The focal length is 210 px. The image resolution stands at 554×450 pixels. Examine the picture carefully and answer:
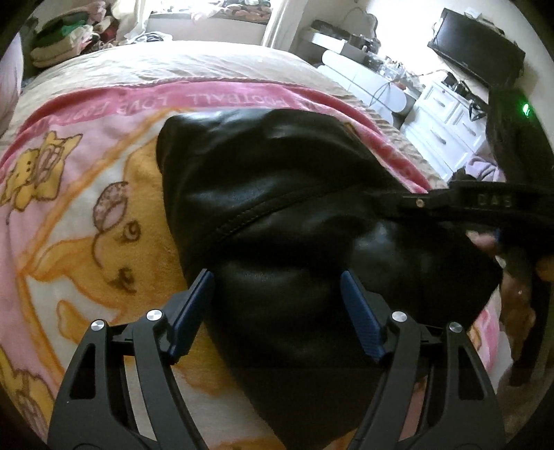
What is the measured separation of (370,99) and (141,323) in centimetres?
176.9

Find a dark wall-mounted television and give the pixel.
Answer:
(478, 51)

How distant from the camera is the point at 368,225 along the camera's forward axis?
13.7 centimetres

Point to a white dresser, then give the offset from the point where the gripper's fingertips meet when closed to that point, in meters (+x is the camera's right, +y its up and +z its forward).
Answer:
(446,121), offset (1.040, 0.639, 0.754)

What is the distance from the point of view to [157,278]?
165 millimetres

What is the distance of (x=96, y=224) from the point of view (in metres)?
0.169

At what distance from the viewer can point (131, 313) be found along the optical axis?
13.8cm

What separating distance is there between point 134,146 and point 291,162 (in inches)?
10.11

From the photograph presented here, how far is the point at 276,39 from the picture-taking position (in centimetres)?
180.5

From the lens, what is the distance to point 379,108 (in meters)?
1.277

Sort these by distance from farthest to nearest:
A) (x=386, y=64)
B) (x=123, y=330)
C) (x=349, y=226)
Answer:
(x=386, y=64) → (x=349, y=226) → (x=123, y=330)

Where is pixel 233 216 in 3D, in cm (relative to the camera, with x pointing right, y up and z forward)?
(-2.6, 0.3, 12.4)

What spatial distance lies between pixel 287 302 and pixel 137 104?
0.462 metres

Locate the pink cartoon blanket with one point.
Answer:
(69,221)

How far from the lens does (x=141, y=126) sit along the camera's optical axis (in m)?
0.284

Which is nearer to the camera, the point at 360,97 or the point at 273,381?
the point at 273,381

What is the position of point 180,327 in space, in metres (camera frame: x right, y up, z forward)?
(-0.038, -0.042, 0.070)

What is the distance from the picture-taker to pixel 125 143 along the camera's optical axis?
252 millimetres

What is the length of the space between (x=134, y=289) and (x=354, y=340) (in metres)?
0.177

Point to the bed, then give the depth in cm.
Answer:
[214,65], 58.8 cm

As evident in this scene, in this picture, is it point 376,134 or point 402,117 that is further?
point 402,117
